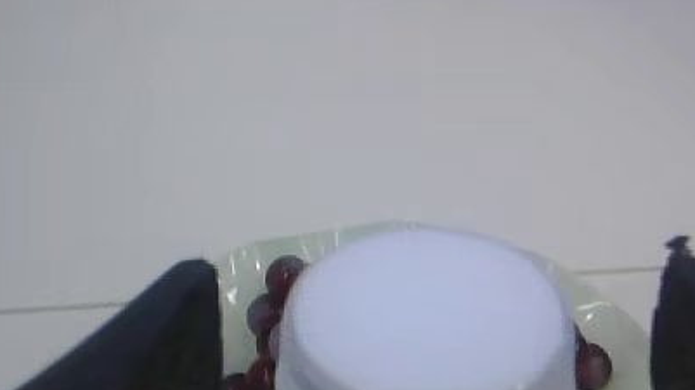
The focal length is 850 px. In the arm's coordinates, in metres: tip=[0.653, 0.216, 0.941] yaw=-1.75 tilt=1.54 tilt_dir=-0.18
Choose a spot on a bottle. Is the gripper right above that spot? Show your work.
Bottle: at (427, 380)
Spot straight below the gripper: (438, 317)
Error right in the picture ≈ -0.002 m
Error up in the picture ≈ -0.018 m
Picture right, in the arm's axes = (cos(yaw), sin(yaw)) = (cos(-1.75), sin(-1.75)) = (-0.178, -0.984)
Picture up, in the arm's axes = (-sin(yaw), cos(yaw)) = (0.984, -0.178)
Move = error right × picture right + error up × picture up = -0.002 × (-0.178, -0.984) + (-0.018) × (0.984, -0.178) = (-0.017, 0.005) m
Goal = tip + move = (0.653, 0.216) + (-0.017, 0.005) = (0.636, 0.221) m
Length of the move = √((-0.017)² + 0.005²) = 0.018 m
Lined up (within 0.02 m)? 0.018 < 0.02, so yes
